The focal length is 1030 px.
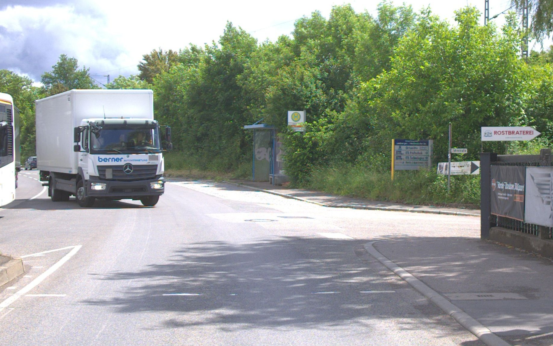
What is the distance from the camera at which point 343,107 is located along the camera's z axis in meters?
46.5

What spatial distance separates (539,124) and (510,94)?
263 centimetres

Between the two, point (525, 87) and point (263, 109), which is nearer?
point (525, 87)

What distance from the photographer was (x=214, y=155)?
67.4 meters

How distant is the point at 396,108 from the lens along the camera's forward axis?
38932 mm

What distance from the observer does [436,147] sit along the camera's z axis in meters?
36.2

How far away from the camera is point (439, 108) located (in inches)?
1388

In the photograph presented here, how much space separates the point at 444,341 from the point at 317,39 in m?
42.9

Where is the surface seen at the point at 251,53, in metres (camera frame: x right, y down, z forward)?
(-1.45, -6.94, 60.40)

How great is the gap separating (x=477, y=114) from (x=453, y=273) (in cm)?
2531

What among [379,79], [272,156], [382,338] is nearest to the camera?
[382,338]

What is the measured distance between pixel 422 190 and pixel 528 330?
26244 mm

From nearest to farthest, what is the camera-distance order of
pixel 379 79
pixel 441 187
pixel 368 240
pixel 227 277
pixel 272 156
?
pixel 227 277 < pixel 368 240 < pixel 441 187 < pixel 379 79 < pixel 272 156

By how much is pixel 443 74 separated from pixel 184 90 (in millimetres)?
43387

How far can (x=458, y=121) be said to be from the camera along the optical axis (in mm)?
36911

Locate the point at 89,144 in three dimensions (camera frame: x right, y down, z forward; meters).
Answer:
(-5.62, -0.86, 31.09)

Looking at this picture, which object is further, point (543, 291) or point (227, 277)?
point (227, 277)

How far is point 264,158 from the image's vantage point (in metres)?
52.5

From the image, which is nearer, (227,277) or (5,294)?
(5,294)

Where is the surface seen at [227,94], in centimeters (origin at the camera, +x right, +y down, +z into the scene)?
(-295, -473, 6237)

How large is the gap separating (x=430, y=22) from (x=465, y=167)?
525 centimetres

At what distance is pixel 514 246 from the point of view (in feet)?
52.2

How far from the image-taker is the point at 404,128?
38.1 m
